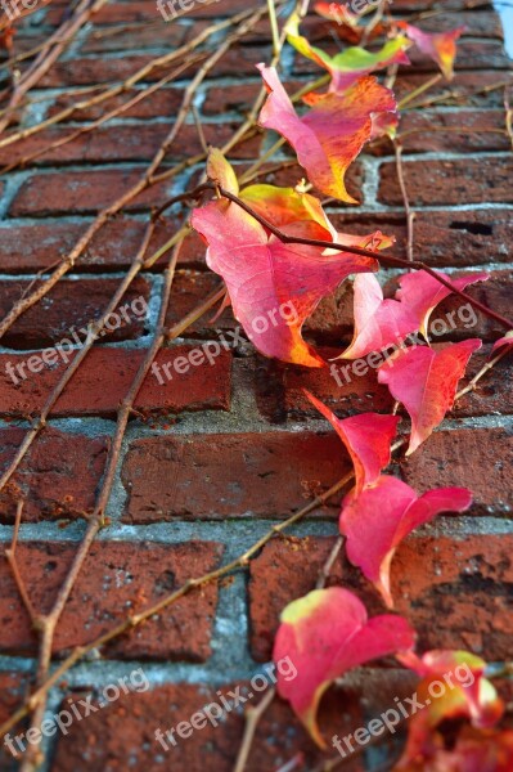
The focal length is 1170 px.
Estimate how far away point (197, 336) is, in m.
1.104
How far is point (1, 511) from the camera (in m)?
0.992
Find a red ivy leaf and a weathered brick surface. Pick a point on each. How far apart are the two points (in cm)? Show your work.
Red ivy leaf: at (274, 268), depth ≈ 102.0 cm
Weathered brick surface: at (228, 474), depth ≈ 99.6 cm
Difference in the image plane ≈ 18.2 cm
Depth difference = 102.0 - 99.6 = 2.4 cm
Straight-line distance = sqrt(difference in the image plane^2 + depth difference^2) = sqrt(18.2^2 + 2.4^2) = 18.4 cm
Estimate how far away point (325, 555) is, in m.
0.940
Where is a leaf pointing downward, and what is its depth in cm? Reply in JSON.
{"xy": [331, 646], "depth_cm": 85.6}
